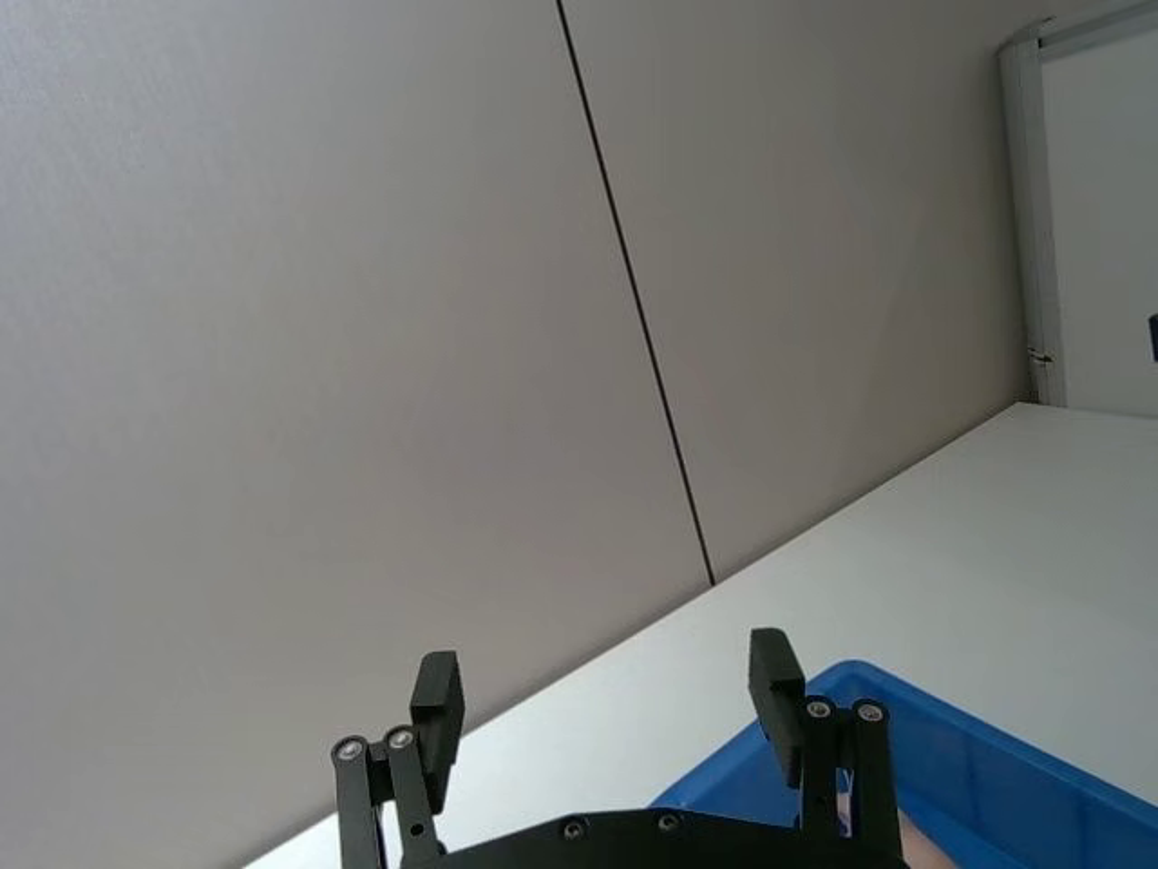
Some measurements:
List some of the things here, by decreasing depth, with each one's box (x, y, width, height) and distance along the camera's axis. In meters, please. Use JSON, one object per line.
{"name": "whiteboard with gray frame", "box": [999, 0, 159, 416], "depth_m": 0.609}
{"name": "blue plastic bin", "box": [655, 661, 503, 208], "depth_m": 0.326}

